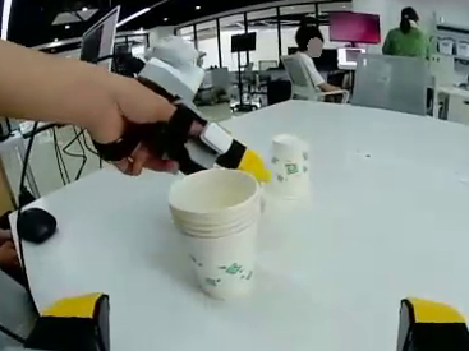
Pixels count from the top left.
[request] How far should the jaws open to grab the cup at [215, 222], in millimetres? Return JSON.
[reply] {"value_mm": 56}
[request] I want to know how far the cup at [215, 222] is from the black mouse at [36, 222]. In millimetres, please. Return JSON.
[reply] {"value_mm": 346}
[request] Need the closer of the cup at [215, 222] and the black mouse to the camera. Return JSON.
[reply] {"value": "cup"}
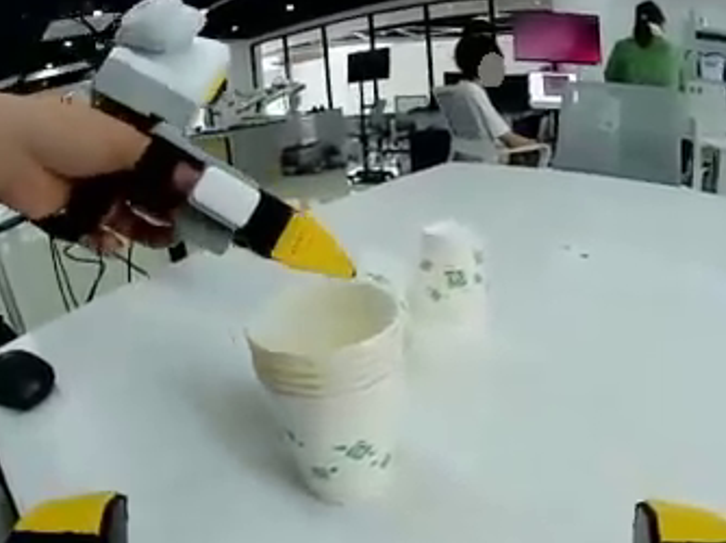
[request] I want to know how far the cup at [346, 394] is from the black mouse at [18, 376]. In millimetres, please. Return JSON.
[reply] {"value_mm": 349}
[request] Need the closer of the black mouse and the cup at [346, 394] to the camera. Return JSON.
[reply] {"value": "cup"}
